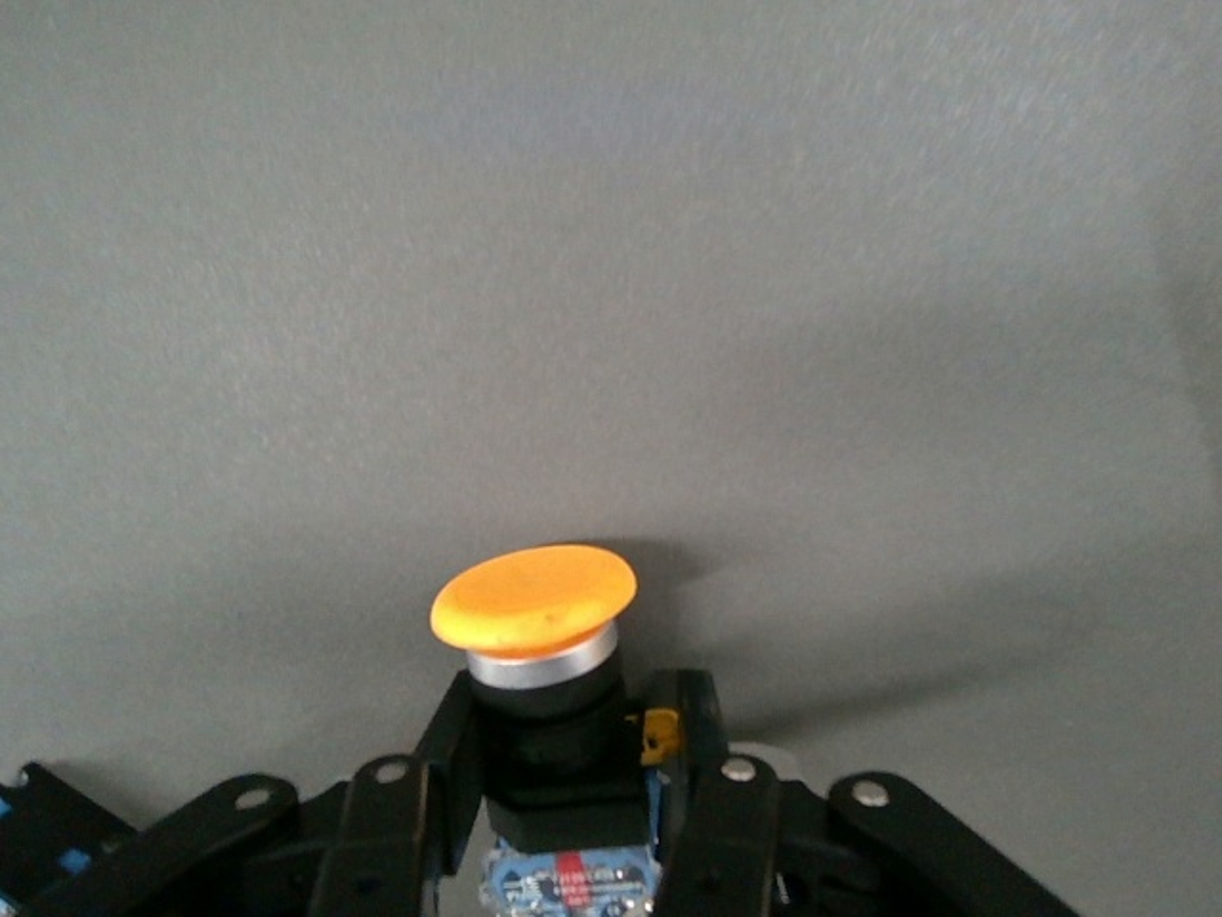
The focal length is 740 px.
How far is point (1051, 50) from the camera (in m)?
0.138
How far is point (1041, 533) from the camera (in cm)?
15.2
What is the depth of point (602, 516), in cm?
15.9
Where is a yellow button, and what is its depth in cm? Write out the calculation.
Location: (531, 602)
Edges: (432, 628), (634, 577)
Span in the image = sqrt((634 - 432)^2 + (628 - 577)^2) = 208 px
Physical span ≈ 4.0 cm
Depth = focal length * physical span / span in the image = 740 * 4.0 / 208 = 14.2 cm
